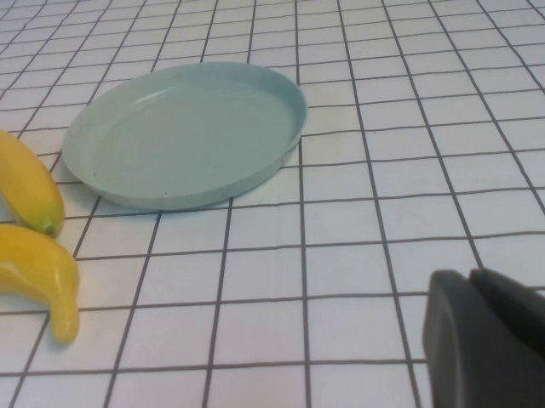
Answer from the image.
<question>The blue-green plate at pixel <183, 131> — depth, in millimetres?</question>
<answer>401 mm.</answer>
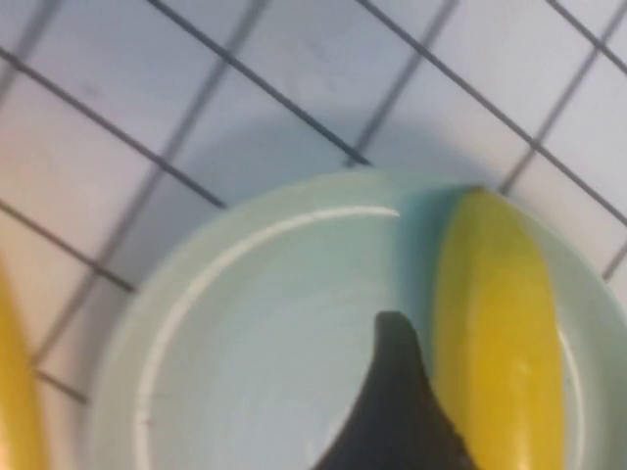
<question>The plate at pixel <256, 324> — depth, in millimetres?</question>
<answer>193 mm.</answer>
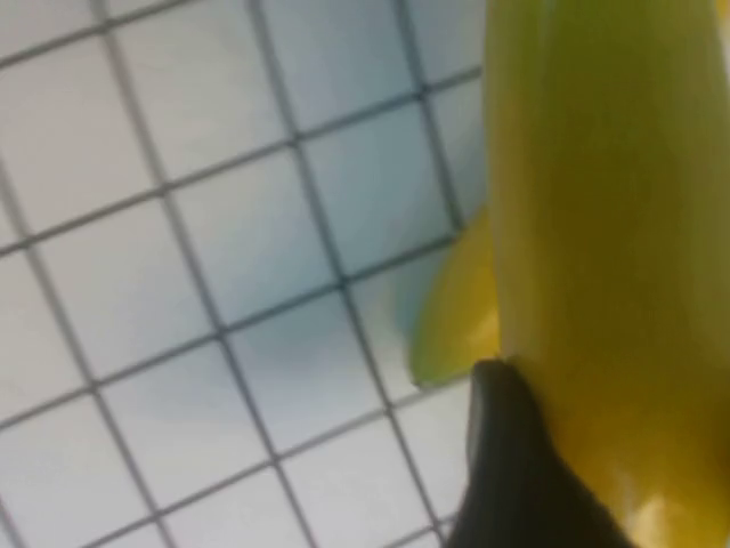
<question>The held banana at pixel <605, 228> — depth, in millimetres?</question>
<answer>89 mm.</answer>
